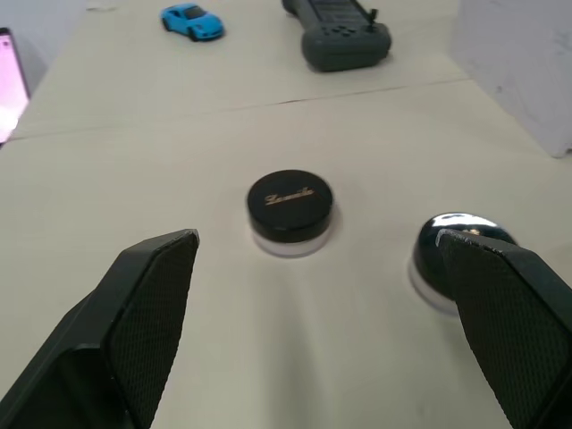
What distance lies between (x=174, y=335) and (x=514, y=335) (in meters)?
0.07

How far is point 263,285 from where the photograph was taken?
0.661 feet

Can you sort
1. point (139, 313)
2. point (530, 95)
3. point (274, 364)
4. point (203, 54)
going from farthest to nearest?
point (203, 54) > point (530, 95) > point (274, 364) > point (139, 313)

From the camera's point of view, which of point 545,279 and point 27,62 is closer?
point 545,279

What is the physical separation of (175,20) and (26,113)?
214 millimetres

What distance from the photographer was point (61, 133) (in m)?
0.32

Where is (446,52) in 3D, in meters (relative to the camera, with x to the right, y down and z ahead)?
(0.187, -0.185, 0.402)

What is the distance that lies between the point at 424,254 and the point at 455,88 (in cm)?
24.3

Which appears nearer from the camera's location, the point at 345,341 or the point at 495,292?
the point at 495,292

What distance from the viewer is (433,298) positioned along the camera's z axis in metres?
0.18

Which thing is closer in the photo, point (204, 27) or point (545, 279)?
point (545, 279)

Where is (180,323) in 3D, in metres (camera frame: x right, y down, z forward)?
(-0.025, 0.027, 0.086)

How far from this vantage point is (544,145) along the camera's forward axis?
272mm

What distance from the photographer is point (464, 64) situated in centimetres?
35.2

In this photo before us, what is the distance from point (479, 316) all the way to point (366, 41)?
336 mm

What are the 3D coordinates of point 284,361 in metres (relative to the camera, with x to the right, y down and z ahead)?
(0.000, 0.072, 0.170)

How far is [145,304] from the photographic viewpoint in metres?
0.07

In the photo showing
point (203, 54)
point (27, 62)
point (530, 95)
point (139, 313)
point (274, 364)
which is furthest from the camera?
point (27, 62)

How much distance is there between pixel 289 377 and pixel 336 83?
0.967 feet

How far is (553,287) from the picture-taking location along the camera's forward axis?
6.4cm

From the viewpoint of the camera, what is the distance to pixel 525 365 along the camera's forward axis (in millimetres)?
65

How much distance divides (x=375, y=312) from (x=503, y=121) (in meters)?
0.23

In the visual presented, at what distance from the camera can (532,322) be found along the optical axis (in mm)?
64
